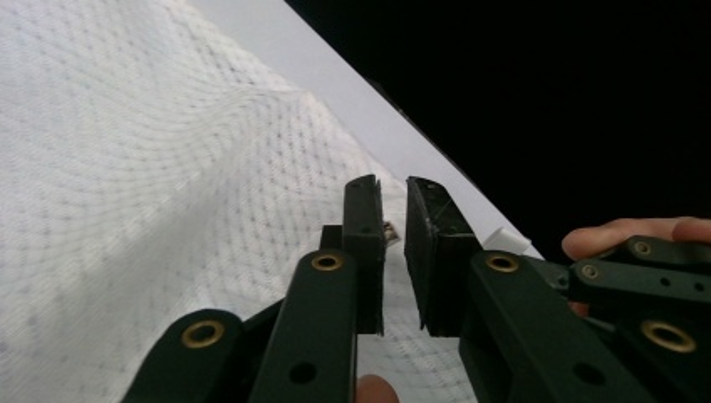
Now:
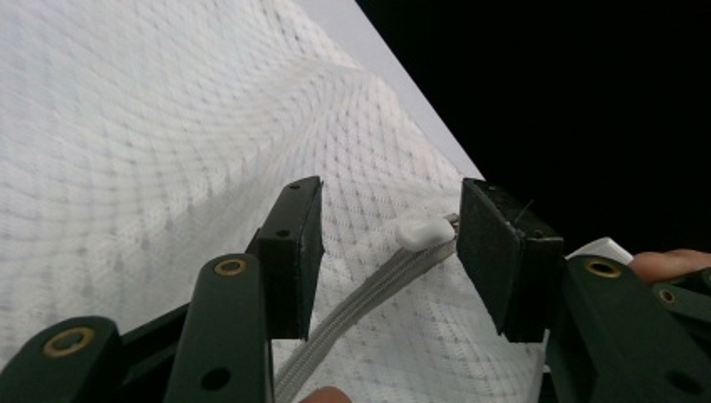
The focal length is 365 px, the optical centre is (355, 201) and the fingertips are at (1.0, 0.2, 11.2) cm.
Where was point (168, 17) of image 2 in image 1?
[99, 75]
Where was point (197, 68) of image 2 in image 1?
[131, 118]
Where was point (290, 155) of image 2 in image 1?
[221, 186]
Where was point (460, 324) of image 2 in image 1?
[399, 323]
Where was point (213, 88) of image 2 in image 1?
[148, 133]
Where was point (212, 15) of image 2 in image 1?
[144, 64]
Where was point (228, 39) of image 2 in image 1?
[163, 83]
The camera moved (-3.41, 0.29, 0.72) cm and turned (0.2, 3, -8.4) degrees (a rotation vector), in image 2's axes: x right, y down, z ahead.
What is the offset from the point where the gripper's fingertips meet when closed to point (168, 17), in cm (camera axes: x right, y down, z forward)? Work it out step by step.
Match in image 1: (99, 75)
Lens distortion: small
Corrected for the turn = (99, 75) rotated by (-0.2, -3, 8.4) degrees = (92, 33)
Disparity in x = 92 - 168 = -76 px
Pixels from centre = 92 - 355 = -263 px
Depth = (focal length * move right - pixels from centre * move ahead) / disparity = (365 * (-3.41) - (-263) * 0.72) / (-76) = (-1244.65 - (-189.36)) / (-76) = -1055.29 / (-76) = 13.9 cm
Right of the camera = (x - centre x) * depth / focal length = (168 - 355) * 13.9 / 365 = -7.1 cm
Down from the camera = (y - centre y) * depth / focal length = (17 - 201) * 13.9 / 365 = -7.0 cm
From the fingertips = (right, down, depth) - fingertips = (-7.1, -7.0, 13.9) - (1.0, 0.2, 11.2) = (-8.1, -7.2, 2.7) cm
Would the fingertips close on that exact spot? no
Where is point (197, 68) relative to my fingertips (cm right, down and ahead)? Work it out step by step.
Match in image 1: (131, 118)
Lens distortion: small
Corrected for the turn = (131, 118) rotated by (-0.2, -3, 8.4) degrees = (119, 82)
Disparity in x = 119 - 197 = -78 px
Pixels from centre = 119 - 355 = -236 px
Depth = (focal length * move right - pixels from centre * move ahead) / disparity = (365 * (-3.41) - (-236) * 0.72) / (-78) = (-1244.65 - (-169.92)) / (-78) = -1074.73 / (-78) = 13.8 cm
Right of the camera = (x - centre x) * depth / focal length = (197 - 355) * 13.8 / 365 = -6.0 cm
Down from the camera = (y - centre y) * depth / focal length = (68 - 201) * 13.8 / 365 = -5.0 cm
From the fingertips = (right, down, depth) - fingertips = (-6.0, -5.0, 13.8) - (1.0, 0.2, 11.2) = (-7.0, -5.2, 2.6) cm
Would the fingertips close on that exact spot? no
